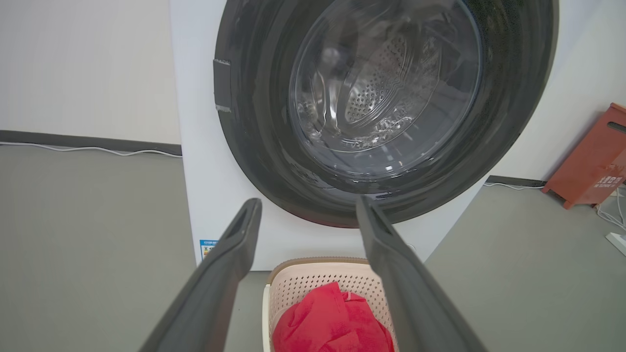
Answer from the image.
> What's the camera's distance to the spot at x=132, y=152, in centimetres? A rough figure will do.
Around 85 centimetres.
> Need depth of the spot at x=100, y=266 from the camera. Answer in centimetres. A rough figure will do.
Around 51 centimetres.
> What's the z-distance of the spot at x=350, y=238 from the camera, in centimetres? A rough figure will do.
Around 54 centimetres.
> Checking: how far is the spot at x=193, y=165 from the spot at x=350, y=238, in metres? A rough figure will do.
Around 0.36 metres.
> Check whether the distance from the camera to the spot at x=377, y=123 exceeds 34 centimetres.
Yes.
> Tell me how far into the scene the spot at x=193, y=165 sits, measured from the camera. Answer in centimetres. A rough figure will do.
Around 40 centimetres.
